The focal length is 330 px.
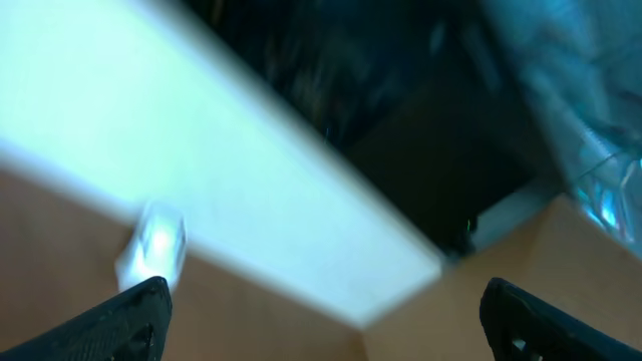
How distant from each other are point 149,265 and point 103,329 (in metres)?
0.575

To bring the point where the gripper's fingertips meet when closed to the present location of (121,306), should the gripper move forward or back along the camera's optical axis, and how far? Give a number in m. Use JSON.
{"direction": "back", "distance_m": 0.018}

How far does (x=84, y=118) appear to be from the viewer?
54.5 cm

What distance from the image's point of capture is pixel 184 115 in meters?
0.575

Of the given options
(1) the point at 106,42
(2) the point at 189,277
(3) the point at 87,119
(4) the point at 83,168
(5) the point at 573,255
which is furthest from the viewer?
(5) the point at 573,255

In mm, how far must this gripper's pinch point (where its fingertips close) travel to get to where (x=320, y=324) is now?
948

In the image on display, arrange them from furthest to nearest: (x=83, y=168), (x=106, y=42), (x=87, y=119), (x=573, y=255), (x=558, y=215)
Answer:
(x=558, y=215) → (x=573, y=255) → (x=83, y=168) → (x=87, y=119) → (x=106, y=42)

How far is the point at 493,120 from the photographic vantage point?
80.2 centimetres

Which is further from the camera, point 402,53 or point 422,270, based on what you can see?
point 422,270

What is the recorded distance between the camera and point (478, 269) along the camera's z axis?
0.953 metres

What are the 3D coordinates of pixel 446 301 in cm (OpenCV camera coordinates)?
(36.8, 36.0, 96.7)

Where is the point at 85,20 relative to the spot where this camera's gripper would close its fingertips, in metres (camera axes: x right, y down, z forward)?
(-0.342, -0.265, 0.370)

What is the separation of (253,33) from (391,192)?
0.510 m

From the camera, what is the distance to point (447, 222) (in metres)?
0.974

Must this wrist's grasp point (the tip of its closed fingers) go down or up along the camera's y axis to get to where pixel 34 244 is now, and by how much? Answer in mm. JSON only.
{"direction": "down", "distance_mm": 66}

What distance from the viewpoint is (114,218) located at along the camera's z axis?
0.644 metres

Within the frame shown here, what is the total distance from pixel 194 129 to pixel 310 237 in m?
0.384

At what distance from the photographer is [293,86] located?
64.2cm

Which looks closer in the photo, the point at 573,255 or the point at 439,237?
the point at 573,255

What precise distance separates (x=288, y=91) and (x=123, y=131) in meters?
0.306

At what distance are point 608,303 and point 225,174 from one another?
90.7 centimetres

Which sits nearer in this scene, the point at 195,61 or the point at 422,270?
the point at 195,61

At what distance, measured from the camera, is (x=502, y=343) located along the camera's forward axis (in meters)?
0.084

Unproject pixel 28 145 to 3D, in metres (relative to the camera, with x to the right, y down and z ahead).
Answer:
(-0.507, -0.060, 0.554)

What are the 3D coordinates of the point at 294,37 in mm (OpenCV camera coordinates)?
(-53, -259, 588)

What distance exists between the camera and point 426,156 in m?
0.821

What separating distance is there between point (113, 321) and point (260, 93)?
0.572 meters
